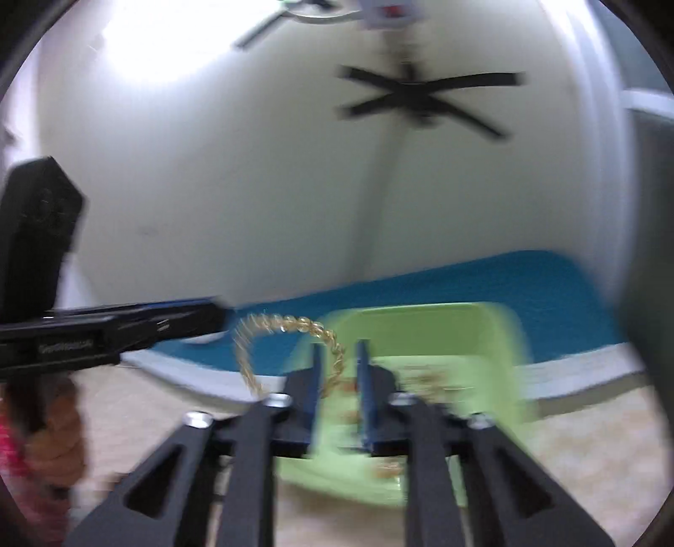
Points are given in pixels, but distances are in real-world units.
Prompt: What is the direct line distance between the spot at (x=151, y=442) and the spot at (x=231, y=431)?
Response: 0.290 meters

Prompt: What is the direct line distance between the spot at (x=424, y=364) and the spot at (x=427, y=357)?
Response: 0.009 meters

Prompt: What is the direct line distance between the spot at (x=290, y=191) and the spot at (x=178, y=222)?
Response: 0.220 meters

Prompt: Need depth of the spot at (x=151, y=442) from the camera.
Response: 0.214 meters

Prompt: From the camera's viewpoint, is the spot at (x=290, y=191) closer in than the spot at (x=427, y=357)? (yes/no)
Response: no

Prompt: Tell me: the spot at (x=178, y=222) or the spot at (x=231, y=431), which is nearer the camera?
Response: the spot at (x=231, y=431)

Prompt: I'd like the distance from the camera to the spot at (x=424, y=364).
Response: 0.229 meters

